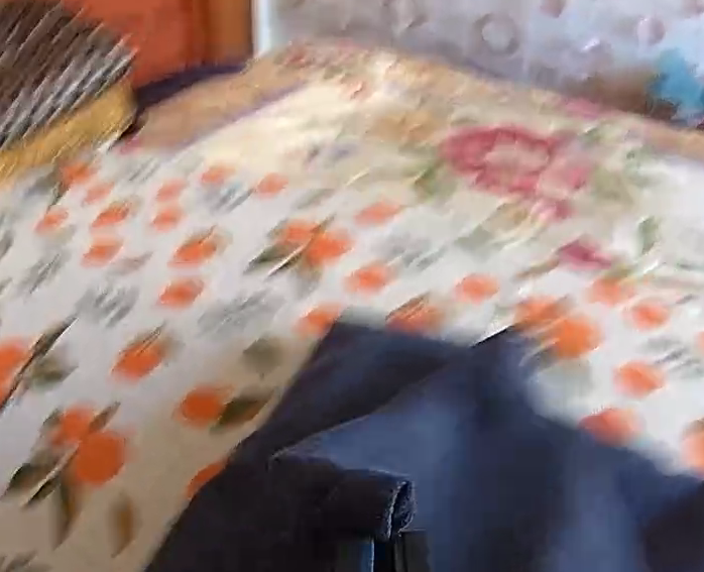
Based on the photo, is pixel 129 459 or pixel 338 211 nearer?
pixel 129 459

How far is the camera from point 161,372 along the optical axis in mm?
288

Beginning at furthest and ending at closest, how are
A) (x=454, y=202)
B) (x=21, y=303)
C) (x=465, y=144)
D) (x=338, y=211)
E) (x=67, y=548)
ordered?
(x=465, y=144), (x=454, y=202), (x=338, y=211), (x=21, y=303), (x=67, y=548)

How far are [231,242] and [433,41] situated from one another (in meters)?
1.933

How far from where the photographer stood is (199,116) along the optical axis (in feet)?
3.393

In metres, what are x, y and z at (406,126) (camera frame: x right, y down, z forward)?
(0.096, -0.289, 1.114)

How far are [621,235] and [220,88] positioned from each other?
0.759 metres

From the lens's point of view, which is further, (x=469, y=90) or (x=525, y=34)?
(x=525, y=34)

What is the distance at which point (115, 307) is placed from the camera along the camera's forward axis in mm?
327

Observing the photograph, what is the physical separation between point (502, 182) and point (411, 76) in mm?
479

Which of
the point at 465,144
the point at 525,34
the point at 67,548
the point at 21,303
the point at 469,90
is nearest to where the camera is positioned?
the point at 67,548

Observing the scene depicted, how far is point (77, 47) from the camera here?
1.395 feet

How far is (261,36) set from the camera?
232.2 centimetres

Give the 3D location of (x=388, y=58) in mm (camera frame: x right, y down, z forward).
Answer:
(79, -526, 1389)

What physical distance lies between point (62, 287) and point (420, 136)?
32.95 inches

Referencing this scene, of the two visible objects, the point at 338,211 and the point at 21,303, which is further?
the point at 338,211

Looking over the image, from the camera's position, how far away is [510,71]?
6.594 feet

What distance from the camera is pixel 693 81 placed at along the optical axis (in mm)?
1671

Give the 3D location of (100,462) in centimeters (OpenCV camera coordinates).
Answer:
(-10.8, 7.1, 24.6)

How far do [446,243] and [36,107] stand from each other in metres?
0.293

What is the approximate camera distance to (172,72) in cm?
123.2

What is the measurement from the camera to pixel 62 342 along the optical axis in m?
0.304

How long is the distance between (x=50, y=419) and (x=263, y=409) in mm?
101
